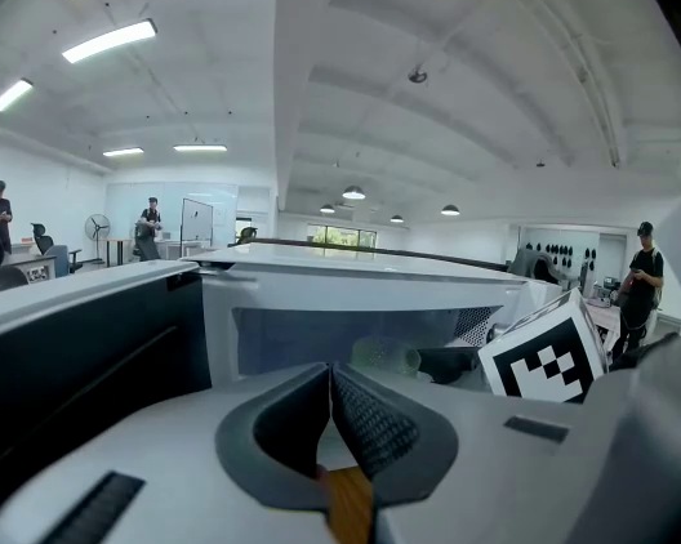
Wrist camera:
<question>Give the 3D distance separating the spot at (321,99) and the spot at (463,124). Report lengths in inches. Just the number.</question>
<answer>125.1</answer>
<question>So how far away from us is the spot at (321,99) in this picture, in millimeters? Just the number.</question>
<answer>3220</answer>
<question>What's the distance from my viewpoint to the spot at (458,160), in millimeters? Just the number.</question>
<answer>4954</answer>
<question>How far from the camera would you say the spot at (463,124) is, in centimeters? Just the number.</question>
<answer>337.8</answer>
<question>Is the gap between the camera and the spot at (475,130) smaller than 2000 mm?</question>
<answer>No.</answer>
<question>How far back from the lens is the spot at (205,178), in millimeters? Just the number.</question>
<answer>4657</answer>
